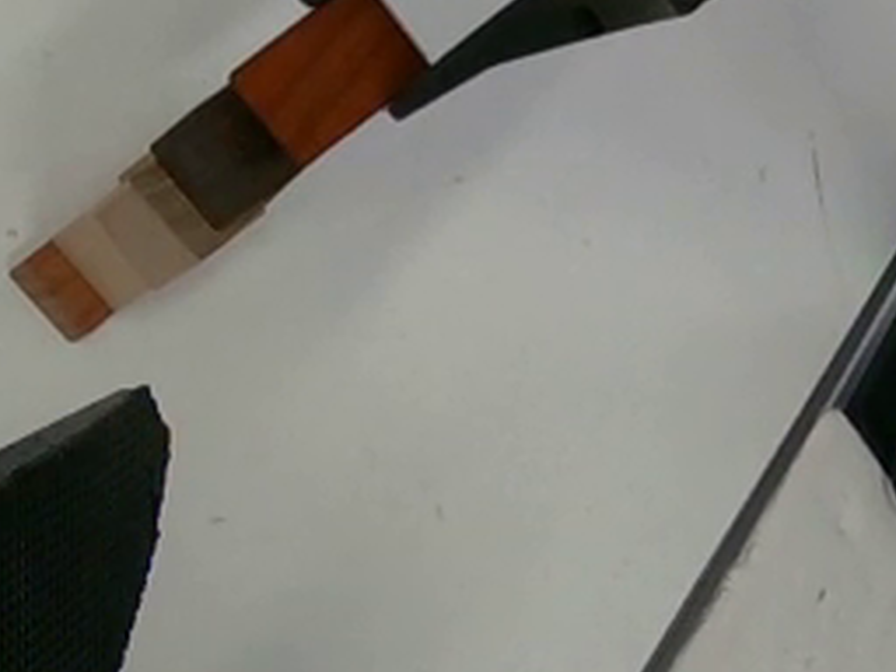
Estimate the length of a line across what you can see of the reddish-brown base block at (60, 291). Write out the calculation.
Physical size ≈ 2.9 cm
Edges: (33, 257), (92, 331)
Size in pixels = √((92 - 33)² + (331 - 257)²) = 95 px
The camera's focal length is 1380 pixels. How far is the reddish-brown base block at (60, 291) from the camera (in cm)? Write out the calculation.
Depth = focal length × physical size / size in pixels = 1380 × 2.9 / 95 = 42.1 cm
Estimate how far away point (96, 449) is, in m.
0.130
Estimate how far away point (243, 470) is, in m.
0.460
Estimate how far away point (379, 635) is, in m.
0.476
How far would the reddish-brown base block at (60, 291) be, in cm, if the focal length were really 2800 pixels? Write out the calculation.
Depth = focal length × physical size / size in pixels = 2800 × 2.9 / 95 = 85.5 cm
